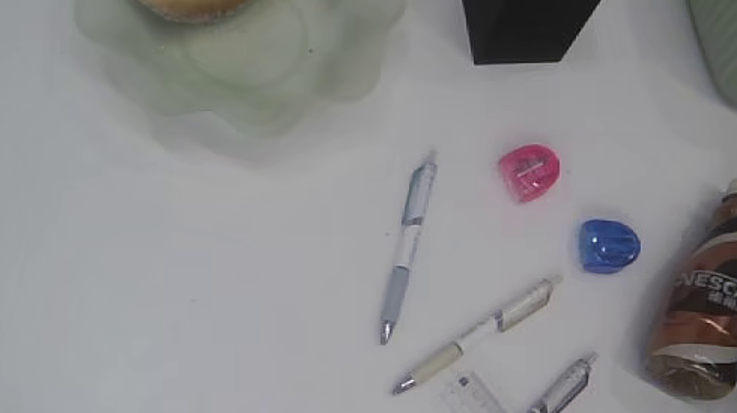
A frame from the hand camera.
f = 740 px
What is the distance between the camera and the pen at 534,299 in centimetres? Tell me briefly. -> Somewhere near 51.1 centimeters.
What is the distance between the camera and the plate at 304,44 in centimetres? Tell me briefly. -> Somewhere near 54.8 centimeters.
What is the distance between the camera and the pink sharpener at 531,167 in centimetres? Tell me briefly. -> Somewhere near 53.1 centimeters.
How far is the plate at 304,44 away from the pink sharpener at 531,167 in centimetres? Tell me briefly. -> Close to 18.9 centimeters.
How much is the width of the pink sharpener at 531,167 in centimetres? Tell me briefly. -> Probably around 4.0 centimeters.
